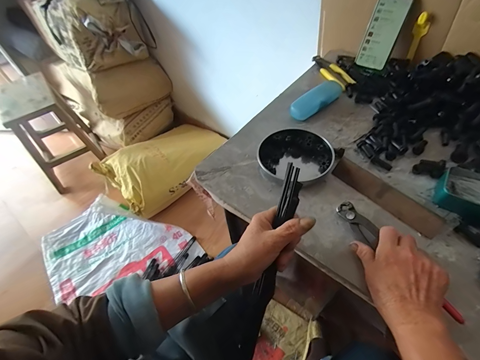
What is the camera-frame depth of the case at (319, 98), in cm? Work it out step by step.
Opposite edges: (291, 116), (339, 84)
True size parallel to the image plane ≈ 13.3 cm
Apparent size = √((339 - 291)² + (116 - 84)²) = 58 px
Focal length ≈ 260 px
Distance from the camera = focal length · true size / apparent size = 260 · 13.3 / 58 = 59.6 cm
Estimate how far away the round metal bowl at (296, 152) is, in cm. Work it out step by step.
Opposite edges: (257, 155), (335, 155)
True size parallel to the image plane ≈ 15.1 cm
Apparent size = 335 - 257 = 78 px
Distance from the camera = focal length · true size / apparent size = 260 · 15.1 / 78 = 50.3 cm
